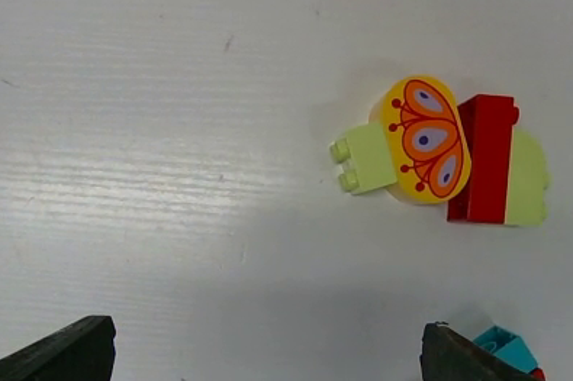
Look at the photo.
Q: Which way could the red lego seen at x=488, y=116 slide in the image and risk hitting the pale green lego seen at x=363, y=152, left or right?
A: left
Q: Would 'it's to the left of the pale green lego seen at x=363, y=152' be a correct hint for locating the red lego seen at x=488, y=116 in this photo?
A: no
